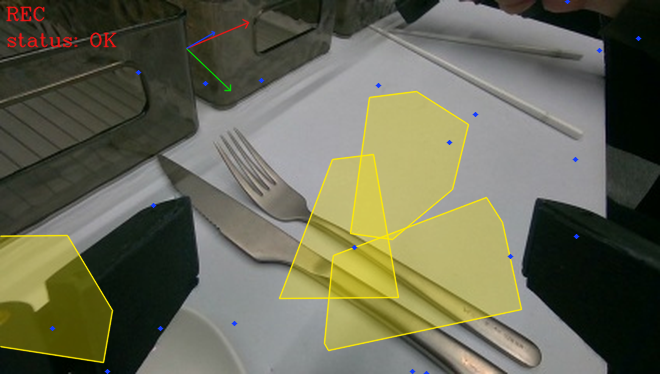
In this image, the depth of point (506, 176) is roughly 244 mm.
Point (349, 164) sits 230 mm from the camera.
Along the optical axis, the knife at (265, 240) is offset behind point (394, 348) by 25 mm.
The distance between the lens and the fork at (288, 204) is 196 mm.
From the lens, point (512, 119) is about 300 mm away.
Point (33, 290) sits 146 mm from the camera.
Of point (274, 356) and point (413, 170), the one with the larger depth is point (413, 170).
